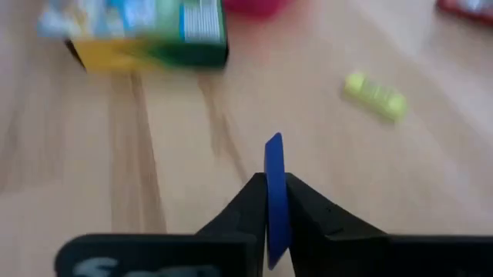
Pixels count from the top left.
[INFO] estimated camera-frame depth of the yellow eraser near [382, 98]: 18.3 centimeters
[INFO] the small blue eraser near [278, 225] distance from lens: 8.2 centimeters
